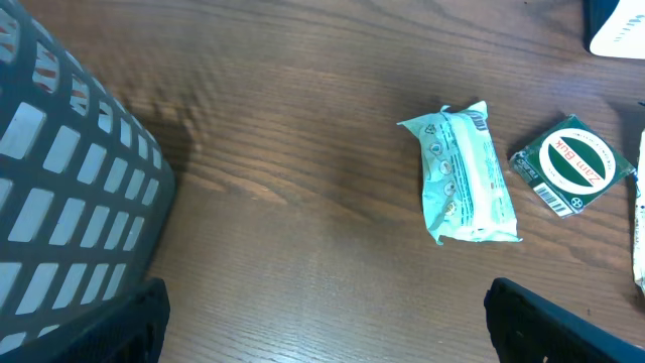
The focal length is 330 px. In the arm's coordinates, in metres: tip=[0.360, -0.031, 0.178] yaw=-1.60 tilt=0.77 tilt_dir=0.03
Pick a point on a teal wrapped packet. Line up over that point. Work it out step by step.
Teal wrapped packet: pixel (464, 174)
Spot straight below the gripper: (337, 291)
Offset right in the picture ≈ 0.100 m
Offset up in the picture ≈ 0.088 m
Picture right, in the arm's axes = (cos(yaw), sin(yaw)) = (cos(-1.60), sin(-1.60)) = (-0.029, -1.000)
Picture up, in the arm's axes = (-sin(yaw), cos(yaw)) = (1.000, -0.029)
Move = offset right · picture right + offset up · picture up = 0.100 · (-0.029, -1.000) + 0.088 · (1.000, -0.029) = (0.085, -0.103) m
Goal = tip + move = (0.360, -0.031) + (0.085, -0.103) = (0.445, -0.134) m
Distance to move = √(0.085² + (-0.103)²) = 0.134 m
Lined up already (within 0.02 m)? 0.134 ≥ 0.02, so no
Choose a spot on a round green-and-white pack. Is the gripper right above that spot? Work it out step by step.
Round green-and-white pack: pixel (573, 163)
Spot straight below the gripper: (337, 291)
Offset right in the picture ≈ 0.191 m
Offset up in the picture ≈ 0.099 m
Picture right, in the arm's axes = (cos(yaw), sin(yaw)) = (cos(-1.60), sin(-1.60)) = (-0.029, -1.000)
Picture up, in the arm's axes = (-sin(yaw), cos(yaw)) = (1.000, -0.029)
Move = offset right · picture right + offset up · picture up = 0.191 · (-0.029, -1.000) + 0.099 · (1.000, -0.029) = (0.093, -0.194) m
Goal = tip + move = (0.360, -0.031) + (0.093, -0.194) = (0.453, -0.225) m
Distance to move = √(0.093² + (-0.194)²) = 0.215 m
Lined up (within 0.02 m)? 0.215 ≥ 0.02, so no
